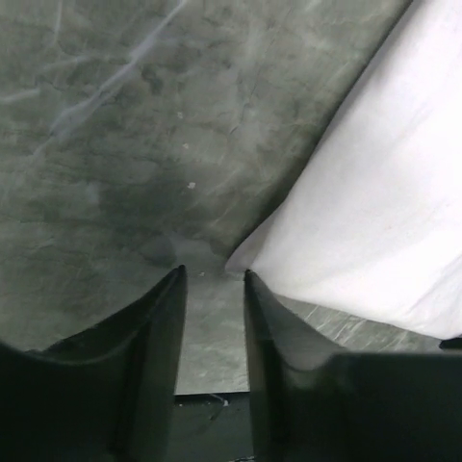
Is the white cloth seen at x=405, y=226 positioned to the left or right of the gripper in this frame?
Right
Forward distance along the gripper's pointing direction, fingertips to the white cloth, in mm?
35 mm
